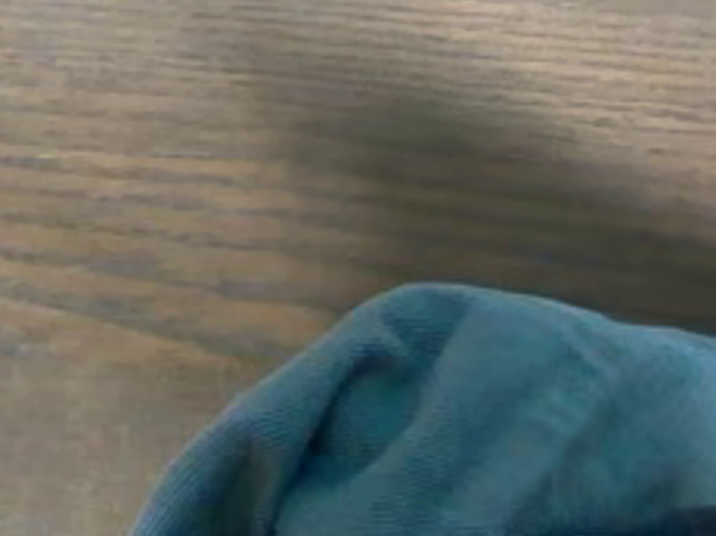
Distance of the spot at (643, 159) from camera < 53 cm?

yes

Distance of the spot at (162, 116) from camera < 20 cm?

no

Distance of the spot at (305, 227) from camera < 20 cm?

no

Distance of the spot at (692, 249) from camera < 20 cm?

no

